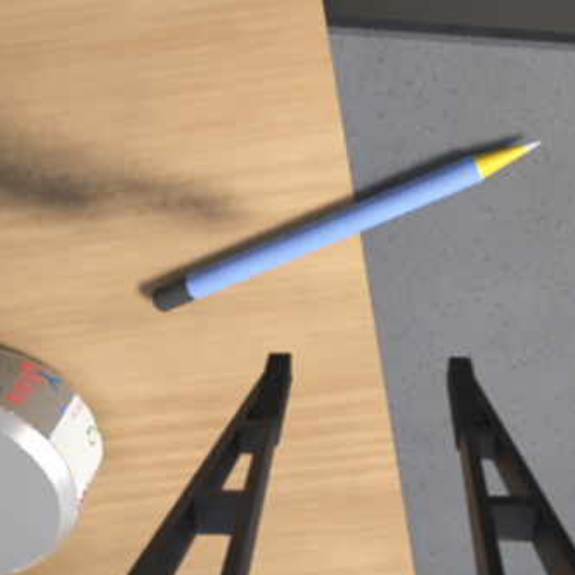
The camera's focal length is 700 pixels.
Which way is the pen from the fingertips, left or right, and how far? That's 1.2 cm to the left.
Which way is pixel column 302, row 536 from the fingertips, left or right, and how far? That's 3.2 cm to the left.
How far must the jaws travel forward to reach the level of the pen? 6.6 cm ahead.
